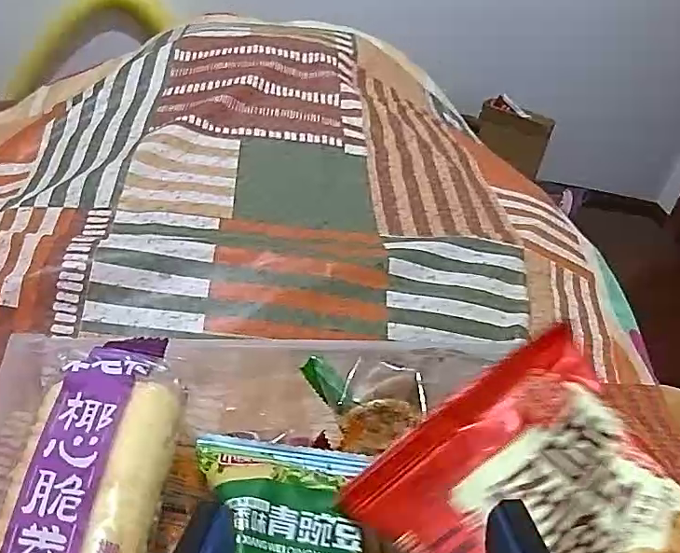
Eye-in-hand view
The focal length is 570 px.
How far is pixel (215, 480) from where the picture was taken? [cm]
15.7 cm.

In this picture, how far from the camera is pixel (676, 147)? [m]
2.032 m.

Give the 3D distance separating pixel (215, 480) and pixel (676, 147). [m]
2.427 m.

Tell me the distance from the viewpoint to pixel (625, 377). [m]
0.444 m.

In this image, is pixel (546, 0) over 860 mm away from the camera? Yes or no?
Yes.

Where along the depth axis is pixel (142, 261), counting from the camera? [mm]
347 mm.

